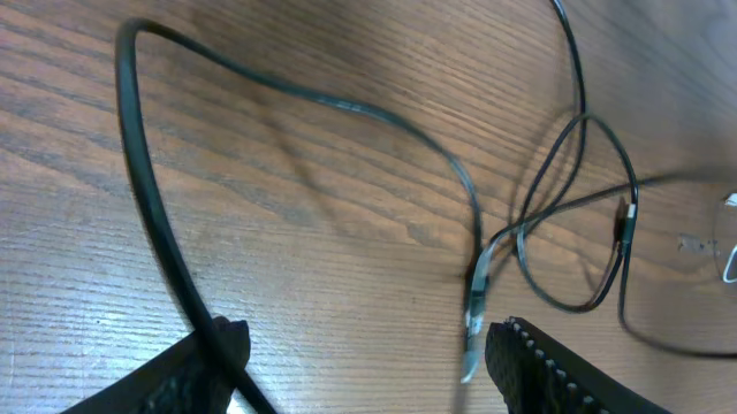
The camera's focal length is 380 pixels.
Input: how far apart the surface at column 362, row 247 and the surface at column 271, row 393
No need to be exact.
Output: 10 cm
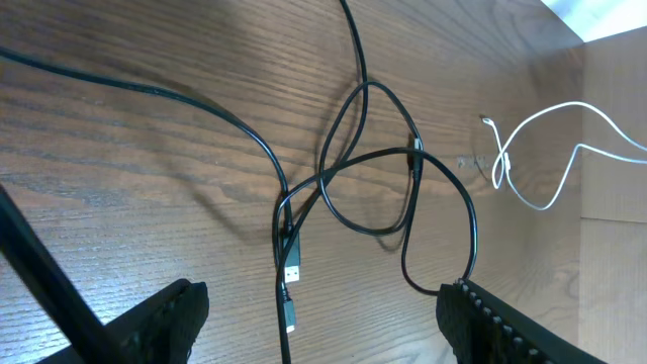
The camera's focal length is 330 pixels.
Input: how far apart the surface at column 119, row 219 and the surface at column 456, row 273
No need to be exact.
Output: 38 cm
